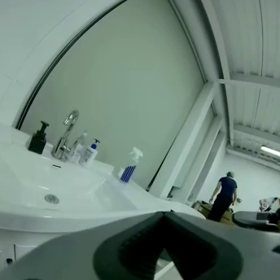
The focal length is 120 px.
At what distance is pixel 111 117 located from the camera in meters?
1.001

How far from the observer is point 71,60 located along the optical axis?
2.274ft

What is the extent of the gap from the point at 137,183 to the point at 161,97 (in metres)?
1.043

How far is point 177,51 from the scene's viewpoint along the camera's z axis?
47.02 inches

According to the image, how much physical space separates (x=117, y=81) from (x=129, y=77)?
12.5cm

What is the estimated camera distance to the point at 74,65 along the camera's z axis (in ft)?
2.349

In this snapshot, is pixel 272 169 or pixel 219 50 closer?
pixel 219 50

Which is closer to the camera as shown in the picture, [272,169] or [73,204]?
[73,204]

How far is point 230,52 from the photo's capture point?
1309 millimetres

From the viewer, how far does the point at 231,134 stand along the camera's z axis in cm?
279.1

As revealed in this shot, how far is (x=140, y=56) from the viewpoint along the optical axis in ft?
3.191

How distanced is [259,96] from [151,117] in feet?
6.786

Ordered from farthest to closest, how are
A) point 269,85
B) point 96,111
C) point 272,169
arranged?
point 272,169
point 269,85
point 96,111

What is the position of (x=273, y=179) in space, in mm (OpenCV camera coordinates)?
(3864, 1094, 2184)

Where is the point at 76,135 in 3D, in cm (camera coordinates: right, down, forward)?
(-45.7, -3.7, 86.1)

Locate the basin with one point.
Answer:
[28, 181]

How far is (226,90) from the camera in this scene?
1778mm

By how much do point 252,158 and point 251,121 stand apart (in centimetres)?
139.3
